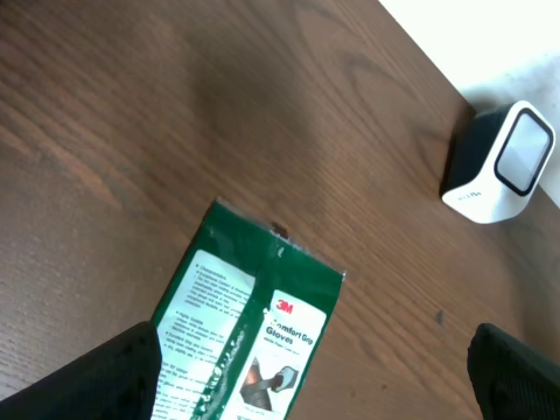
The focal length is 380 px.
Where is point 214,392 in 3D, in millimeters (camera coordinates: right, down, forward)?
(-47, 132, 278)

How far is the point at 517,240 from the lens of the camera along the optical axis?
19.77 inches

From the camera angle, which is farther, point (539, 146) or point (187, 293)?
point (539, 146)

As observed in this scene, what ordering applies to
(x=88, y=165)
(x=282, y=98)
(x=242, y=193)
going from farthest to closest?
1. (x=282, y=98)
2. (x=242, y=193)
3. (x=88, y=165)

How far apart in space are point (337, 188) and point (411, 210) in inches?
4.02

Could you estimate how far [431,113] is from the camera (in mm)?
447

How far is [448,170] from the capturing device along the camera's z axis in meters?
0.45

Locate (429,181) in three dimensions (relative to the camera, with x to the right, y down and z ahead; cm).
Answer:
(17.6, -3.4, 43.1)

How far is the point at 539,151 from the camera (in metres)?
0.40

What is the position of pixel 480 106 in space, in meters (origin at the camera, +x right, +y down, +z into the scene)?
(0.267, -0.138, 0.483)

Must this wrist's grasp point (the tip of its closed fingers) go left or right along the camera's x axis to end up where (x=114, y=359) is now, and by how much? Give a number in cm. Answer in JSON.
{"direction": "left", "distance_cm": 4.0}

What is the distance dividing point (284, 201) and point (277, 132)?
0.06 m

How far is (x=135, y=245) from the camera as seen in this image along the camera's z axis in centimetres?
27.7

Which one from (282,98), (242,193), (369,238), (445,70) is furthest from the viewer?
(445,70)

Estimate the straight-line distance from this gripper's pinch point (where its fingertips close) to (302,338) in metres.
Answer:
0.23

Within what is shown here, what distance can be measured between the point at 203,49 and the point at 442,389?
1.370 ft

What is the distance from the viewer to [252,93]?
0.34 m

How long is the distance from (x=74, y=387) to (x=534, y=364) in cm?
8.3

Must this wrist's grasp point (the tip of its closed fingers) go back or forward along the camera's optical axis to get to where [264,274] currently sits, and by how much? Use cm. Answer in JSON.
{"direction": "forward", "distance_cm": 21.1}

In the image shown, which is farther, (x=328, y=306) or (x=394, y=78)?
(x=394, y=78)

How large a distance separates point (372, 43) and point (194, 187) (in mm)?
263

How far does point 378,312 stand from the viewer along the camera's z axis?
1.221ft

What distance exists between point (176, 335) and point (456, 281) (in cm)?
32.4

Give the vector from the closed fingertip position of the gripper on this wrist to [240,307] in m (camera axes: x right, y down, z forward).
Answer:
(-0.036, 0.040, 0.196)

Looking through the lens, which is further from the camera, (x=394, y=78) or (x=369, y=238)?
(x=394, y=78)

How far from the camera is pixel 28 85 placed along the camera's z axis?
260mm

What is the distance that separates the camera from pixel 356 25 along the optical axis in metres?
0.41
